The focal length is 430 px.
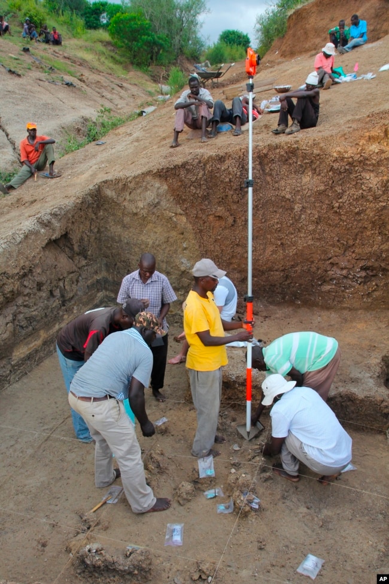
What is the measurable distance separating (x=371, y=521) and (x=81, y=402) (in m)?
2.24

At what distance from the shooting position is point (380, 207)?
16.5 ft

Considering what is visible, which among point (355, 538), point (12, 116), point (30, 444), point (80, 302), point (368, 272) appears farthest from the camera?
point (12, 116)

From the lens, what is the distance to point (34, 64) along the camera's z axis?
14.9m

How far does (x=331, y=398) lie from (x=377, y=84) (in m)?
5.34

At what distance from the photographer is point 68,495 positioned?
3.56m

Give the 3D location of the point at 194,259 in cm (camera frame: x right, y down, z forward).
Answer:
(0, -46, 608)

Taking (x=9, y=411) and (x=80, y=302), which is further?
(x=80, y=302)

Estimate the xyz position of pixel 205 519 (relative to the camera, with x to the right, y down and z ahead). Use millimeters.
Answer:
(83, 1692, 3197)

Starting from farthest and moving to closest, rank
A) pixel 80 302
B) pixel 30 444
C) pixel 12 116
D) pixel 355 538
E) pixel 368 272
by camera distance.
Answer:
pixel 12 116
pixel 80 302
pixel 368 272
pixel 30 444
pixel 355 538

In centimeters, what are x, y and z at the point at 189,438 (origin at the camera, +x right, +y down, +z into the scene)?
(-5, 141, 415)

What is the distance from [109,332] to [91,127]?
9.09 m

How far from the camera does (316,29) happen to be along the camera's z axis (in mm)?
12398

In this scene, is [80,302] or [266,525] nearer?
[266,525]

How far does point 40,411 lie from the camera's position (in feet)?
15.5

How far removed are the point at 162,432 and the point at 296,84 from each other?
7327 mm

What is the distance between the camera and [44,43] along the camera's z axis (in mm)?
18359

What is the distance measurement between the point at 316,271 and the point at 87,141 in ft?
22.6

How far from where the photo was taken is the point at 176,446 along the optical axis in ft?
13.3

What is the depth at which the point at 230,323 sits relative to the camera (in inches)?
154

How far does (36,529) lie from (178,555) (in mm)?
1127

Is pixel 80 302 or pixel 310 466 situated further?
pixel 80 302

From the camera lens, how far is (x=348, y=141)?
5.14 m
